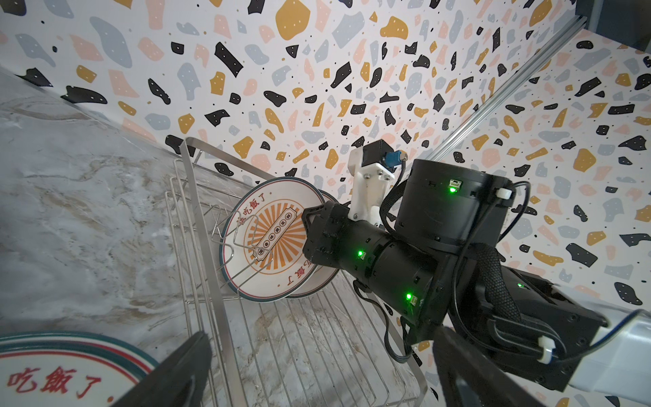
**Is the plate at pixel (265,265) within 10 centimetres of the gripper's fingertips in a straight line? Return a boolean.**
False

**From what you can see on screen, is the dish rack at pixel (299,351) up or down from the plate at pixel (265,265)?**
down

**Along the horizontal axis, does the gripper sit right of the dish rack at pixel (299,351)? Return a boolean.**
True

